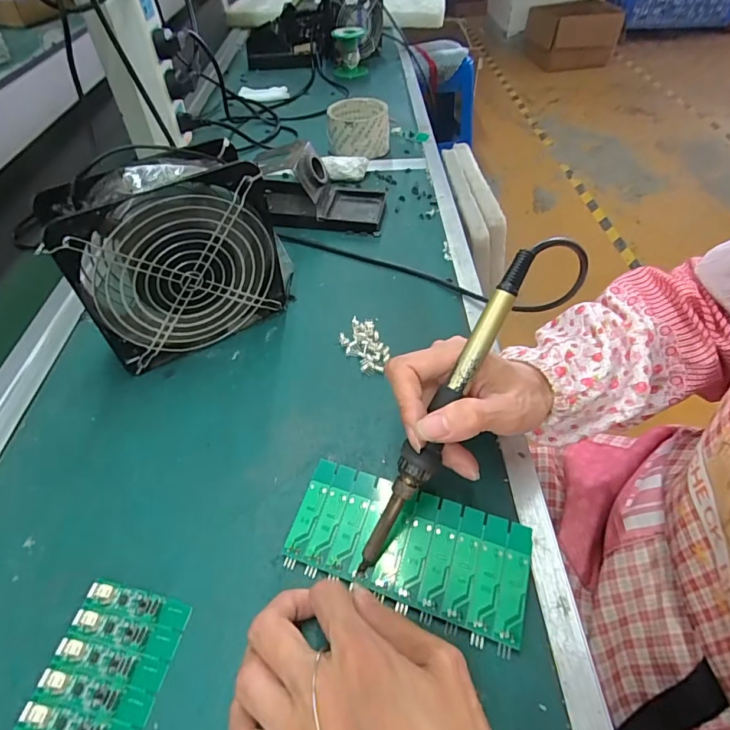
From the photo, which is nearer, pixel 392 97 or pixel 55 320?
pixel 55 320

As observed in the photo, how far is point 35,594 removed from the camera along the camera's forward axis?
0.890ft

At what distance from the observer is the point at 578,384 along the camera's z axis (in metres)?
0.302

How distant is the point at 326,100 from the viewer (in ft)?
2.479

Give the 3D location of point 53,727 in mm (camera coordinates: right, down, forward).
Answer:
(-156, 180, 232)

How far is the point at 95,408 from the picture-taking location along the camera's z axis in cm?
35.2

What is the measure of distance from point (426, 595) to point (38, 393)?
0.332 metres

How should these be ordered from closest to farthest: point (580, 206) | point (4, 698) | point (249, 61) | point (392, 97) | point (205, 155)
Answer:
point (4, 698) → point (205, 155) → point (392, 97) → point (249, 61) → point (580, 206)

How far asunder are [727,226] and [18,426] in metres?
2.461

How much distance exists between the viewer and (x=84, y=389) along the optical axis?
0.361 meters

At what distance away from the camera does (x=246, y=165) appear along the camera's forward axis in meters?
0.306

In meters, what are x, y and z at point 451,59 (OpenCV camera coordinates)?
(0.353, -1.264, 1.775)

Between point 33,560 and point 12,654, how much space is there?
0.050 metres

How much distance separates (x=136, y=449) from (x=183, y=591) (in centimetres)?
11.2

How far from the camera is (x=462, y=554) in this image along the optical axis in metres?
0.275

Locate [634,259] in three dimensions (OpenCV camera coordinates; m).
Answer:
(1.024, -0.408, 1.726)

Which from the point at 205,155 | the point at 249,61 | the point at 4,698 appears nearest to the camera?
the point at 4,698

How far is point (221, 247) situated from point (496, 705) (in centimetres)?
32.8

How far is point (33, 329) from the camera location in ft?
1.230

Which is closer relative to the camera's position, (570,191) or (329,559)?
(329,559)

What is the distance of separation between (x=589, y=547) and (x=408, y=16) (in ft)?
4.032

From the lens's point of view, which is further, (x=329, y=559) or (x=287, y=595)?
(x=329, y=559)

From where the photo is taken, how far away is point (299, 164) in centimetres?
46.1
